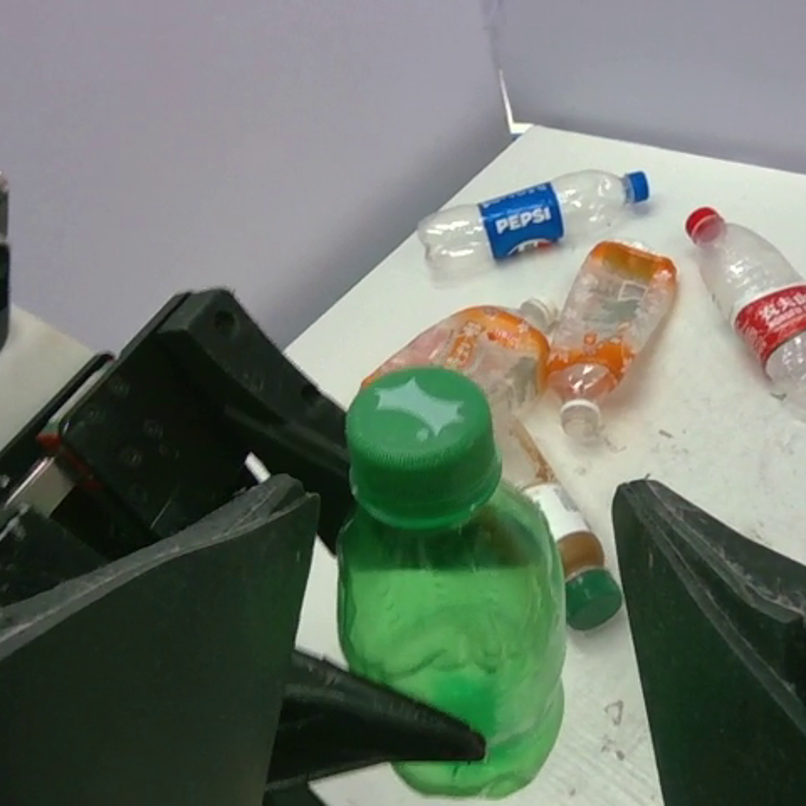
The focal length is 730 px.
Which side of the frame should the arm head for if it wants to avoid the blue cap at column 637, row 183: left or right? left
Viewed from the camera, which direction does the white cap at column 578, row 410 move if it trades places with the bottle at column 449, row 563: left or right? left
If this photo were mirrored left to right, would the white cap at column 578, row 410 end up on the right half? no
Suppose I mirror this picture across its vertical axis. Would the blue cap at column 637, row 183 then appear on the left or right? left
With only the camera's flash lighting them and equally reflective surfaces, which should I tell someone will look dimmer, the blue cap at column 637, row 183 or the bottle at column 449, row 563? the blue cap
